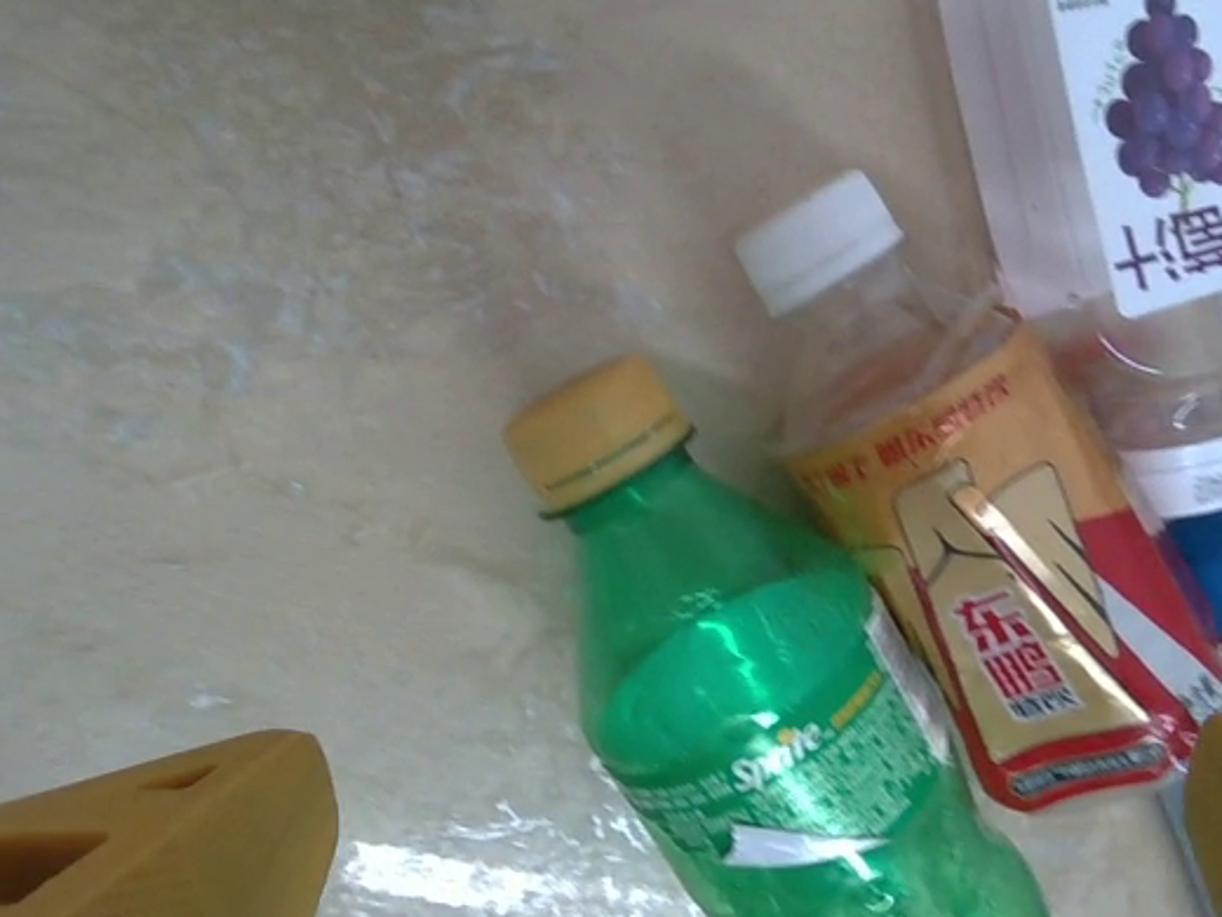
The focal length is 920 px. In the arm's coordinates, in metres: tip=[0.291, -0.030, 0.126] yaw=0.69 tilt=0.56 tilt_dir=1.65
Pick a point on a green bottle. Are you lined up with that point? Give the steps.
Green bottle: pixel (776, 739)
Spot straight below the gripper: (616, 622)
Error right in the picture ≈ 0.024 m
Error up in the picture ≈ -0.017 m
Picture right, in the arm's axes = (cos(yaw), sin(yaw)) = (cos(0.69), sin(0.69)) = (0.771, 0.637)
Picture up, in the arm's axes = (-sin(yaw), cos(yaw)) = (-0.637, 0.771)
Move = error right × picture right + error up × picture up = 0.024 × (0.771, 0.637) + (-0.017) × (-0.637, 0.771) = (0.029, 0.002) m
Goal = tip + move = (0.291, -0.030) + (0.029, 0.002) = (0.320, -0.028) m
Length of the move = √(0.029² + 0.002²) = 0.029 m
Lined up (within 0.02 m)? 0.029 ≥ 0.02, so no
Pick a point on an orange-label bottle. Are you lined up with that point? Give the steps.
Orange-label bottle: pixel (988, 574)
Spot straight below the gripper: (616, 622)
Error right in the picture ≈ 0.066 m
Error up in the picture ≈ 0.008 m
Picture right, in the arm's axes = (cos(yaw), sin(yaw)) = (cos(0.69), sin(0.69)) = (0.771, 0.637)
Picture up, in the arm's axes = (-sin(yaw), cos(yaw)) = (-0.637, 0.771)
Move = error right × picture right + error up × picture up = 0.066 × (0.771, 0.637) + 0.008 × (-0.637, 0.771) = (0.046, 0.048) m
Goal = tip + move = (0.291, -0.030) + (0.046, 0.048) = (0.337, 0.018) m
Length of the move = √(0.046² + 0.048²) = 0.066 m
Lined up (within 0.02 m)? 0.066 ≥ 0.02, so no
